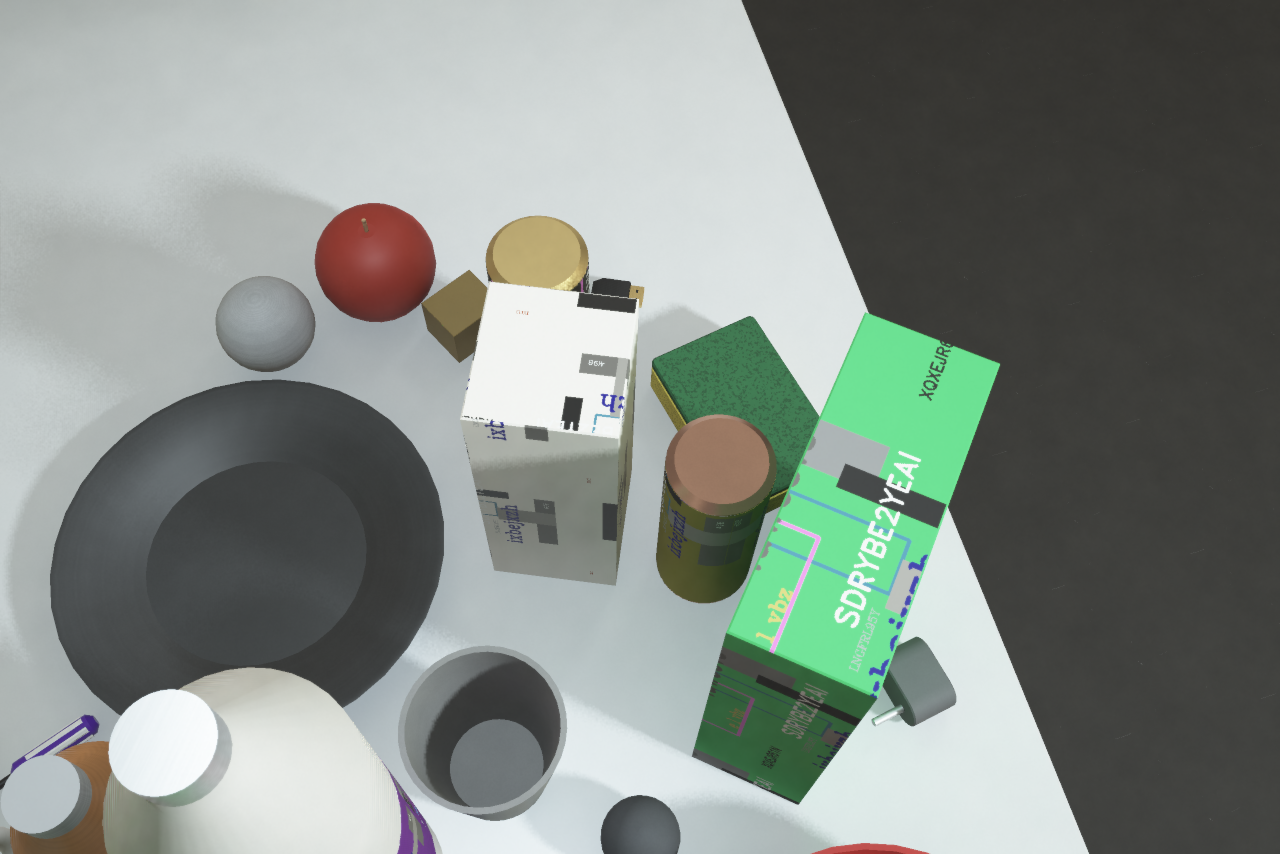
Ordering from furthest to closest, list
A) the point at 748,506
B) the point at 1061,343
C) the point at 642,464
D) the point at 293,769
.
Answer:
the point at 1061,343 → the point at 642,464 → the point at 748,506 → the point at 293,769

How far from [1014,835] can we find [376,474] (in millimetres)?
397

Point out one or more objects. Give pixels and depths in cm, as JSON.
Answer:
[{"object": "cup", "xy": [483, 732], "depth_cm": 66.3}, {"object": "bottle", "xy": [252, 775], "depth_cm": 38.0}]

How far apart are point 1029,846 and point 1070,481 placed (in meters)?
0.914

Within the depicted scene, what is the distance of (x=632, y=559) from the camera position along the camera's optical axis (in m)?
0.713

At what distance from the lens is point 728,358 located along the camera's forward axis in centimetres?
73.9

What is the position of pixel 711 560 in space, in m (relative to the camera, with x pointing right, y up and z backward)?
(0.036, -0.068, -0.638)

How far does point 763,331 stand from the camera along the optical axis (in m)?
0.749

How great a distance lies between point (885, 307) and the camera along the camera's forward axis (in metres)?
1.597

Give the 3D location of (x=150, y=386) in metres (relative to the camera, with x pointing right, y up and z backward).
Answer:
(-0.294, 0.024, -0.756)

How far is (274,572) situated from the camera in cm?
70.0

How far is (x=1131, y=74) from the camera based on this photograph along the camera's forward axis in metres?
1.784

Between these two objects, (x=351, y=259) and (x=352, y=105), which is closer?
(x=351, y=259)

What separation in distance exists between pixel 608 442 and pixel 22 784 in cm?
26.9

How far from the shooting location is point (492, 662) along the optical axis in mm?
607

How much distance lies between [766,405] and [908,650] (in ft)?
0.522

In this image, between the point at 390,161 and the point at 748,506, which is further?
the point at 390,161

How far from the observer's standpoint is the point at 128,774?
35.0 centimetres
